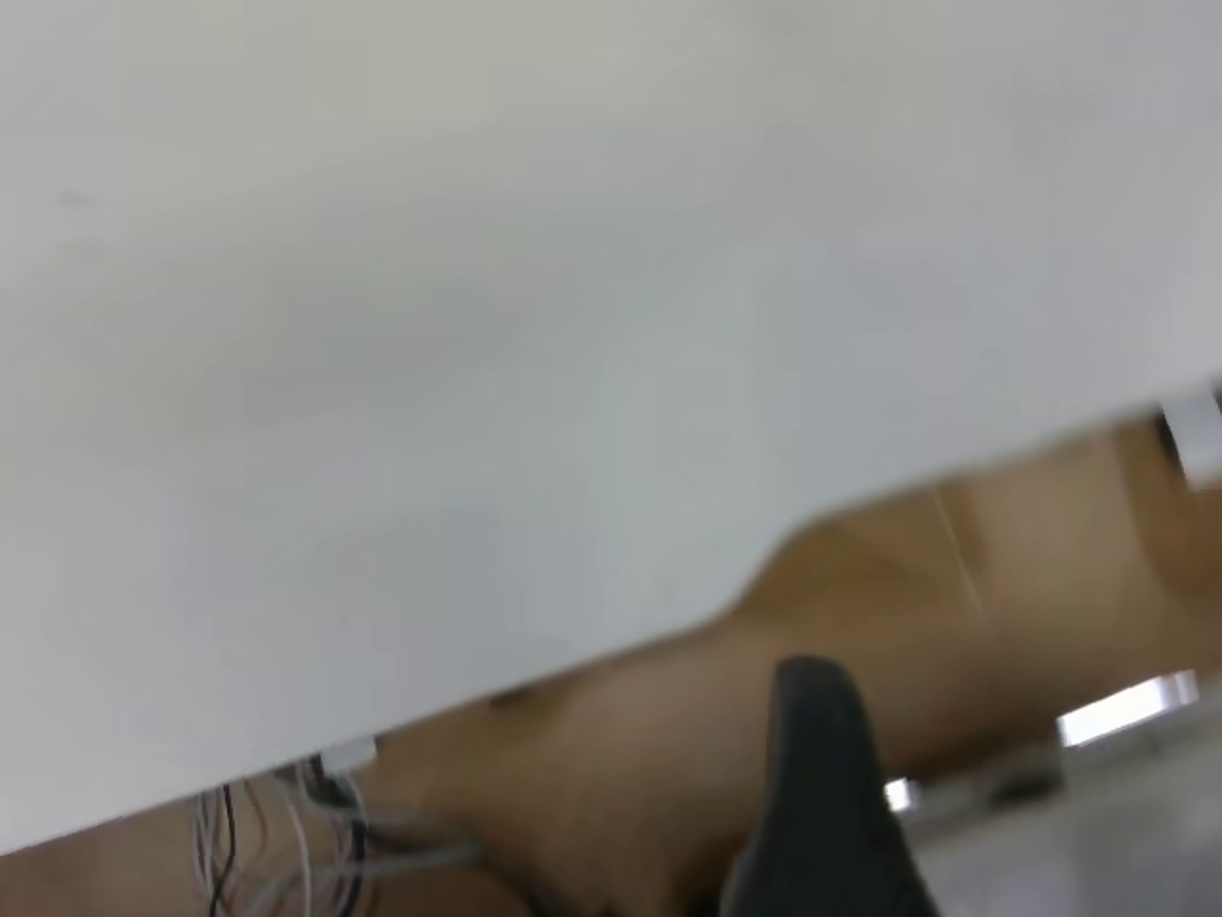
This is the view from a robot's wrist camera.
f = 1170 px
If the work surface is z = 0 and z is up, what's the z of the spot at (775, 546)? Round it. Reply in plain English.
The spot at (775, 546) is 0 cm above the work surface.
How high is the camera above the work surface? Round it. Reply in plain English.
The lens's height over the work surface is 44 cm.
